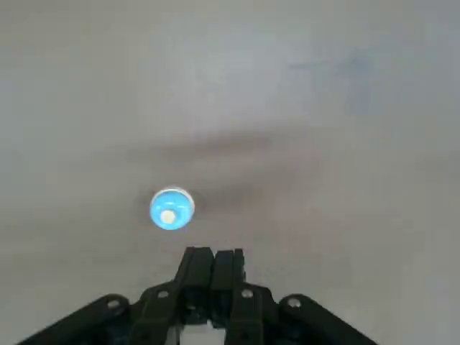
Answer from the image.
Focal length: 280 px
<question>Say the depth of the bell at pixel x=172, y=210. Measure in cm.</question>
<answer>It's 39.3 cm away.</answer>
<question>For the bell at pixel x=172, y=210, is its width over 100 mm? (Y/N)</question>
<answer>N</answer>
